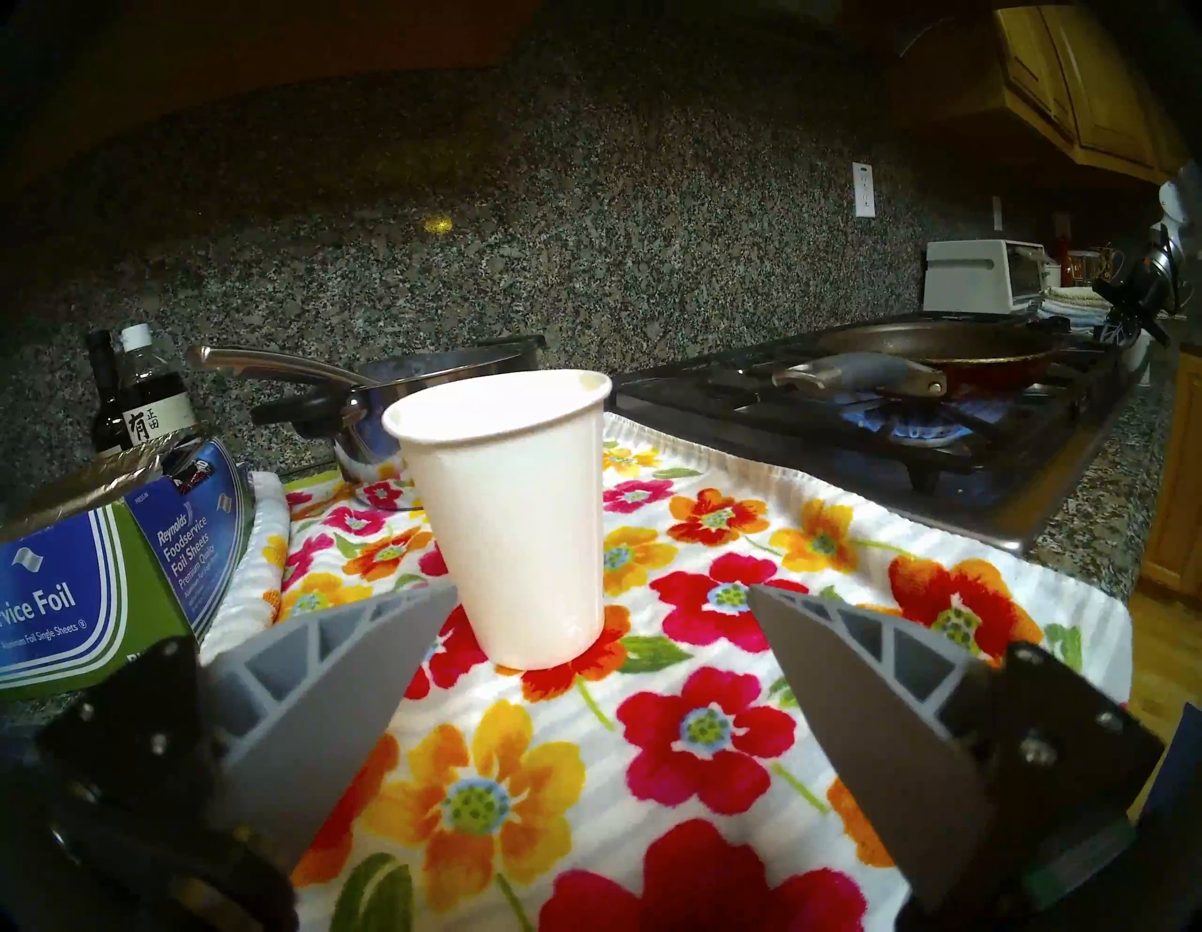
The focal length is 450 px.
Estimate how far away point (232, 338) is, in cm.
46.3
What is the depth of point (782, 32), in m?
0.68
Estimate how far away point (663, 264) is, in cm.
69.5
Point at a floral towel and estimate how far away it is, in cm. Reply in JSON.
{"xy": [640, 784], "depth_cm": 12.9}
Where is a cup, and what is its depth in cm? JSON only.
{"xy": [503, 451], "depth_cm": 13.5}
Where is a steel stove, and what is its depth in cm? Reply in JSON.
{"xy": [982, 467], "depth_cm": 23.2}
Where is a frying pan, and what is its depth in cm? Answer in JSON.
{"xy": [916, 364], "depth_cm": 28.9}
